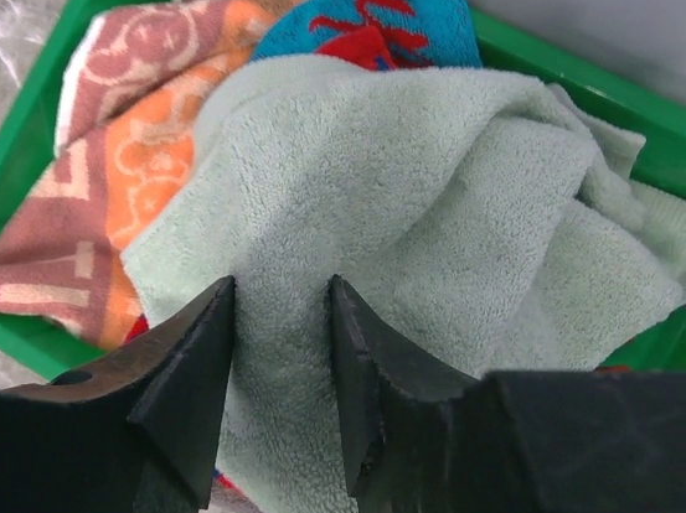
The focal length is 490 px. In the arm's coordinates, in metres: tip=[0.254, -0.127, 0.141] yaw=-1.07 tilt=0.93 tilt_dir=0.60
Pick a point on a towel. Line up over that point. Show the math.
Towel: pixel (431, 185)
Going straight down, the gripper lands at: (281, 292)
Gap right in the image ≈ 0.046 m
Gap up in the image ≈ 0.033 m
Image right, in the arm's axes = (cos(yaw), sin(yaw)) = (cos(-1.07), sin(-1.07)) = (0.480, -0.877)
Image up, in the arm's axes = (-sin(yaw), cos(yaw)) = (0.877, 0.480)
Move = gap right × image right + gap up × image up = 0.046 × (0.480, -0.877) + 0.033 × (0.877, 0.480) = (0.051, -0.025) m
Target = tip + move = (0.254, -0.127) + (0.051, -0.025) = (0.305, -0.152) m
Length of the move = √(0.051² + (-0.025)²) = 0.057 m
Lined up to begin with (within 0.02 m)? 0.057 ≥ 0.02, so no
